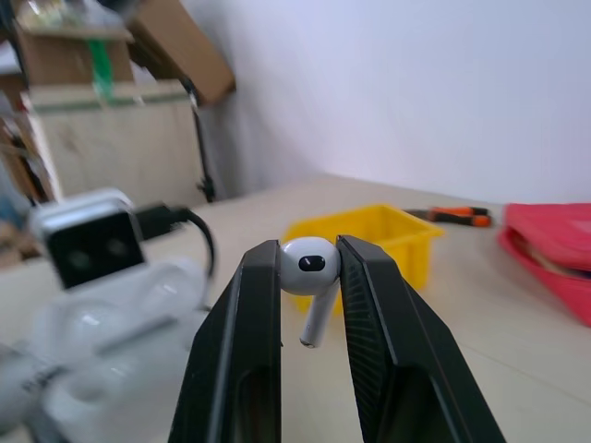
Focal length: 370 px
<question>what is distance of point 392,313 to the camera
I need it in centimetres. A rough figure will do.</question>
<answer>About 7 centimetres.</answer>
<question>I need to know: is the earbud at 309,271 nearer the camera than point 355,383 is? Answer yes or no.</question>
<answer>no</answer>
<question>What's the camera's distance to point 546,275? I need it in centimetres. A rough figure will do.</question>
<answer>Estimated at 43 centimetres.</answer>
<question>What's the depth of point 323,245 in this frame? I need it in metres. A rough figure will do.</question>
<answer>0.10 metres from the camera.</answer>
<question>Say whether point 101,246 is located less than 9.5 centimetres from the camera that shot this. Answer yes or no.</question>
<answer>no</answer>
